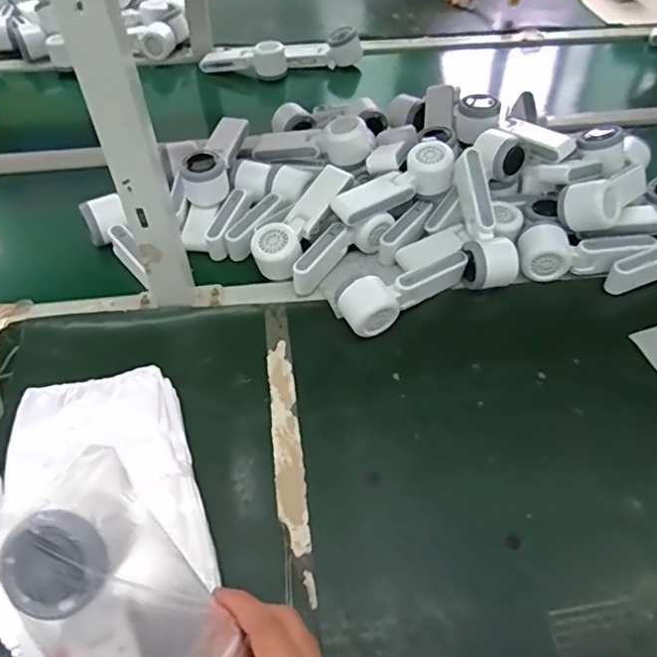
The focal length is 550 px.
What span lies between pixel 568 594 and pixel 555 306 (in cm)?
34.9

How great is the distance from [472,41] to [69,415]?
3.675 feet

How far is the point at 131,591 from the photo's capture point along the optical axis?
0.332 metres

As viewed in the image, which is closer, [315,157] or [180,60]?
[315,157]

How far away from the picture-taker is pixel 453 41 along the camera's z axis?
1169 mm

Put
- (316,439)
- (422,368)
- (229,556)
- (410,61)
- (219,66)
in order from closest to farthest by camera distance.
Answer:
1. (229,556)
2. (316,439)
3. (422,368)
4. (219,66)
5. (410,61)

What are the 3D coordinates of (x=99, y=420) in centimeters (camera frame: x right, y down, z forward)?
(-21.1, 8.5, 51.2)

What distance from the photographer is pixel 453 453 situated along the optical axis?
0.536 metres

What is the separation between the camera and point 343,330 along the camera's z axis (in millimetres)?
638

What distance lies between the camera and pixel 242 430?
0.555 m

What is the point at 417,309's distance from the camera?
0.670 metres

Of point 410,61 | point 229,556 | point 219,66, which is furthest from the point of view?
point 410,61

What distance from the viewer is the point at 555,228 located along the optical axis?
0.666 m

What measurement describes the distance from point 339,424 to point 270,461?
80 mm

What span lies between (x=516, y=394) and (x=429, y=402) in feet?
0.308

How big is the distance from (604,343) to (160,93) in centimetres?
95.7

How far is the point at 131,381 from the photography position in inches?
21.39

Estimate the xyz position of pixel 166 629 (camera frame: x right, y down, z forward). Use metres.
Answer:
(-0.094, 0.175, 0.324)

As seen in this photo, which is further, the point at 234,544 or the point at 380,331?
the point at 380,331

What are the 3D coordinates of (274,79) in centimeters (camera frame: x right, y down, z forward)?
(-10.5, -48.1, 106.5)

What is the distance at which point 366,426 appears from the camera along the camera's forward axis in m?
0.562

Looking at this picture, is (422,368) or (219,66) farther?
(219,66)

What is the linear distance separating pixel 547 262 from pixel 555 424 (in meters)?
0.206
